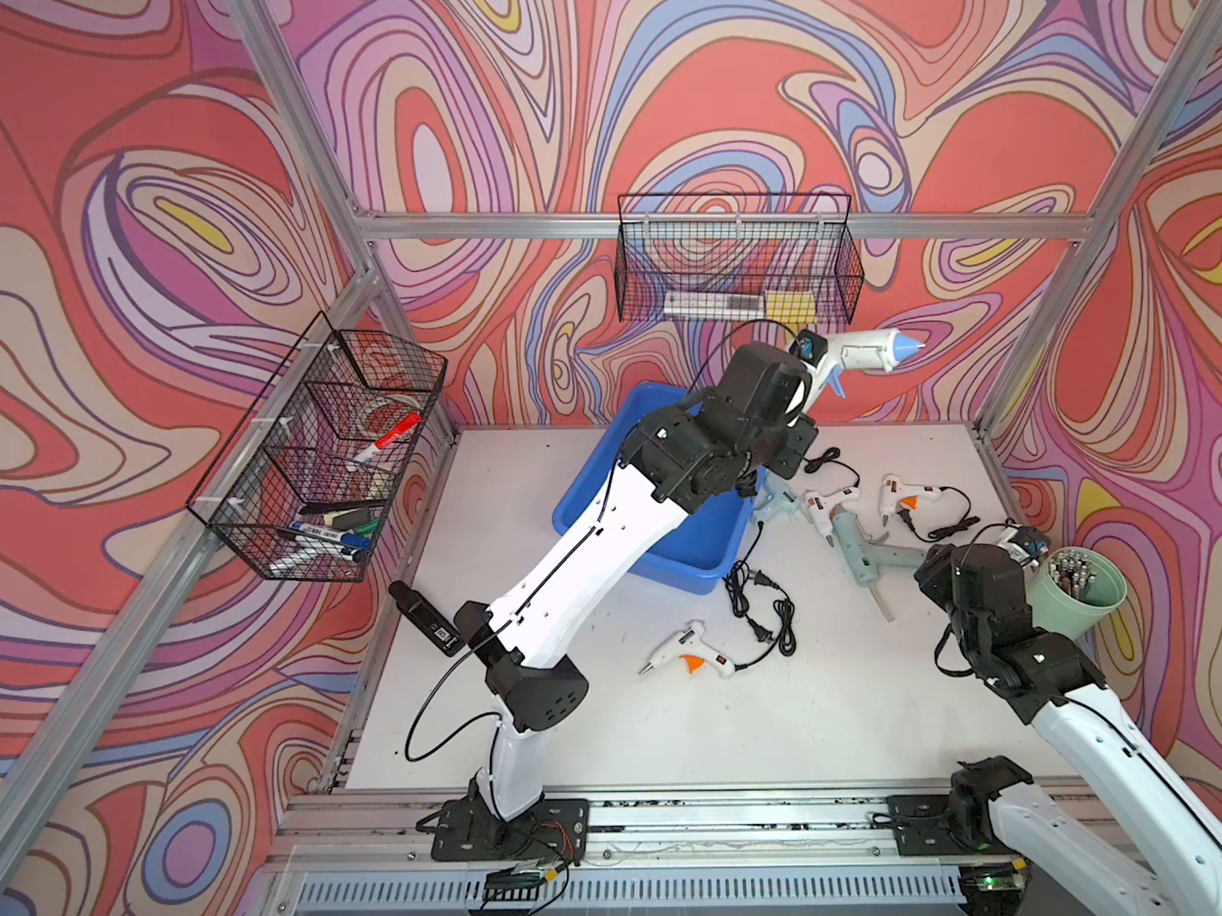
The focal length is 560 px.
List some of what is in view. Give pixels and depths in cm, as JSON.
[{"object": "white glue gun", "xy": [935, 508], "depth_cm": 109.0}, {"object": "black stapler", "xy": [410, 600], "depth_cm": 93.7}]
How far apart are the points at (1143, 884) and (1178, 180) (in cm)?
87.5
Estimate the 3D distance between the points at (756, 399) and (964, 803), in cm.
55.1
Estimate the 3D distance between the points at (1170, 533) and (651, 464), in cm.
77.1
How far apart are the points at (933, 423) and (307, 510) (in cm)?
119.3
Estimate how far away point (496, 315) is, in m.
1.062
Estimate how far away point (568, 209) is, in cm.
91.8
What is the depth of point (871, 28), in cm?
74.7
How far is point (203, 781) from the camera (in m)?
0.639
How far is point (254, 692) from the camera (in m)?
0.723
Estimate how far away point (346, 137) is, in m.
0.824
